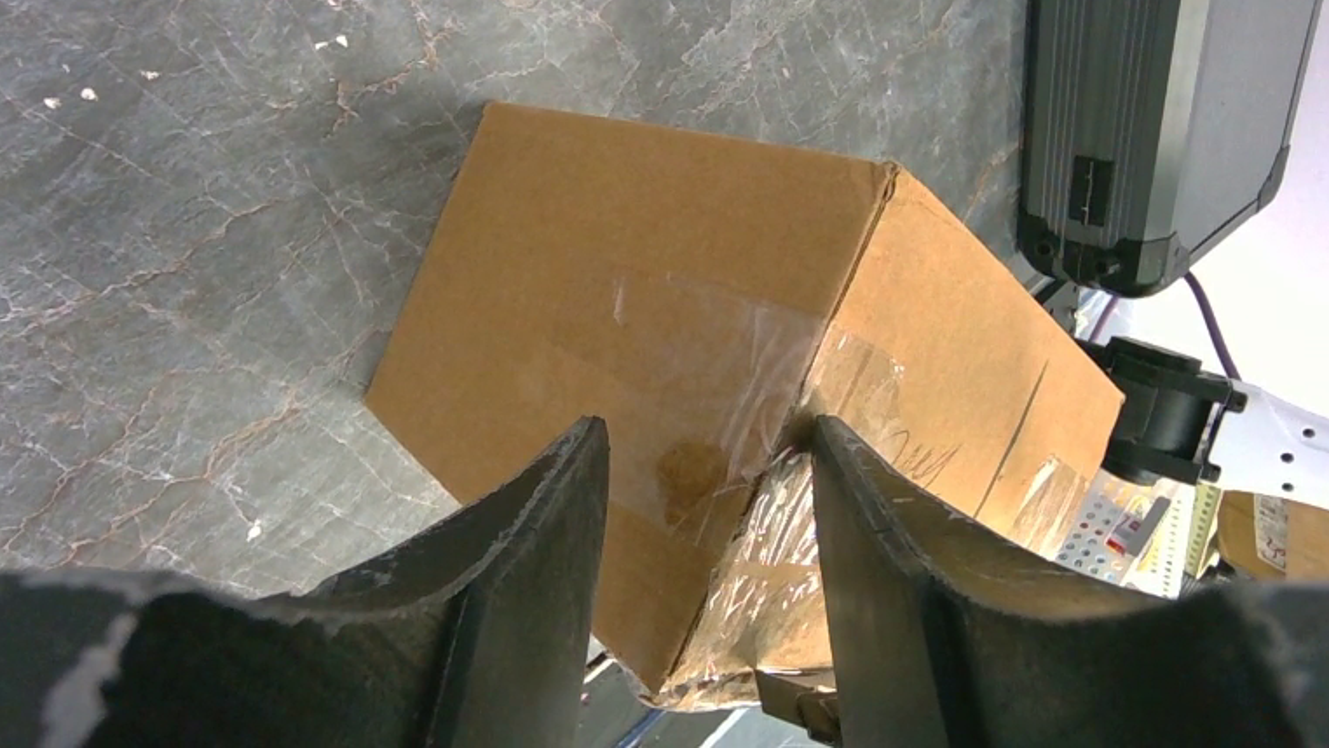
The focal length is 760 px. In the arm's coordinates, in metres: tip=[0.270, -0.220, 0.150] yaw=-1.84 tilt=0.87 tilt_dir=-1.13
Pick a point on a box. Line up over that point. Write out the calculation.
Box: pixel (701, 286)
Where the gripper would land: (690, 417)
Offset right in the picture ≈ 0.014 m
Offset up in the picture ≈ 0.022 m
Picture right, in the arm's axes = (cos(yaw), sin(yaw)) = (cos(-1.84), sin(-1.84)) = (-0.266, -0.964)
Picture up, in the arm's axes = (-sin(yaw), cos(yaw)) = (0.964, -0.266)
Move = offset right × picture right + offset up × picture up = 0.014 × (-0.266, -0.964) + 0.022 × (0.964, -0.266) = (0.017, -0.019) m
Goal = tip + move = (0.270, -0.220) + (0.017, -0.019) = (0.287, -0.239) m
Distance to move = √(0.017² + (-0.019)²) = 0.025 m
Lined up before moving (within 0.02 m)? 0.025 ≥ 0.02, so no
